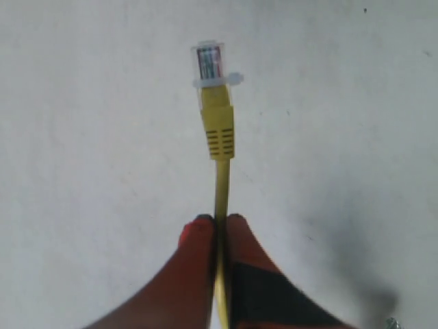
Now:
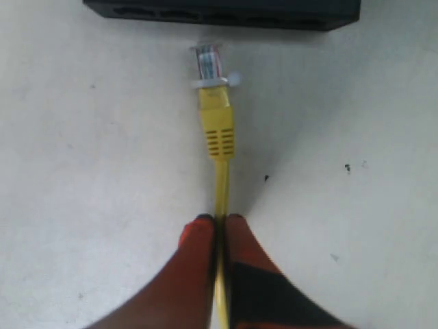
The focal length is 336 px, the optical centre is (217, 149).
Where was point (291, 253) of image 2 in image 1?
[391, 56]
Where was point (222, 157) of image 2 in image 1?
moved
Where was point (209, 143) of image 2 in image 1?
moved
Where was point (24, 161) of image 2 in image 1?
[218, 39]
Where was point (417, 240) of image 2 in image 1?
out of view
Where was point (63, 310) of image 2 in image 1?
[252, 124]
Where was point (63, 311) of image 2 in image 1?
[252, 125]
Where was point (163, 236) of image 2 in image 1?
[302, 65]
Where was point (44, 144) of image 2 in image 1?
[226, 27]
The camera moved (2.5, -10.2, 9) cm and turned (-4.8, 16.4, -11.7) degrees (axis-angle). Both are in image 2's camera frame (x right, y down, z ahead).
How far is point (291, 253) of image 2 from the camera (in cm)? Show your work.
In image 1: (391, 56)
Lens distortion: small
Without the rotation = (391, 56) rotated by (4.8, -16.4, 11.7) degrees = (301, 62)
Disparity in y = 62 - 253 = -191 px
Pixels from centre = 62 - 149 = -87 px
Depth = (focal length * move down - pixels from centre * move ahead) / disparity = (336 * (-10.2) - (-87) * 9) / (-191) = (-3427.2 - (-783)) / (-191) = -2644.2 / (-191) = 13.8 cm
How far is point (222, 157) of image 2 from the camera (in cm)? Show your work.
In image 1: it moved, so can't triangulate
Estimated depth ~ 11.6 cm
